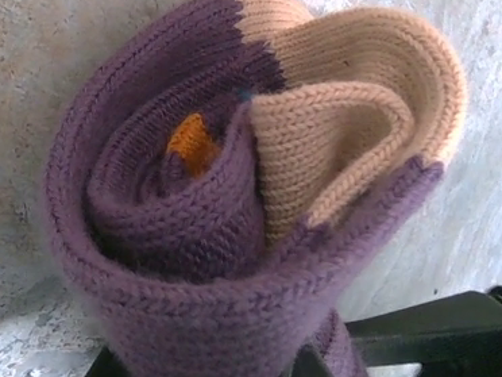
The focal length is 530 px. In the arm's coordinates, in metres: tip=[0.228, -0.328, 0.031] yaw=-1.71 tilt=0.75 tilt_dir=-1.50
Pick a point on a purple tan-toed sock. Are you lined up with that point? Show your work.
Purple tan-toed sock: at (243, 156)
Going straight down, the gripper lands at: (128, 267)
Gap right in the picture ≈ 0.007 m
Gap up in the picture ≈ 0.031 m
Picture right, in the arm's axes = (cos(yaw), sin(yaw)) = (cos(-1.71), sin(-1.71)) = (-0.139, -0.990)
Picture up, in the arm's axes = (-sin(yaw), cos(yaw)) = (0.990, -0.139)
Move = gap right · picture right + gap up · picture up = 0.007 · (-0.139, -0.990) + 0.031 · (0.990, -0.139) = (0.030, -0.011) m
New position = tip + move = (0.228, -0.328) + (0.030, -0.011) = (0.258, -0.339) m
Distance to move = √(0.030² + (-0.011)²) = 0.032 m
Lined up (within 0.02 m)? 0.032 ≥ 0.02, so no
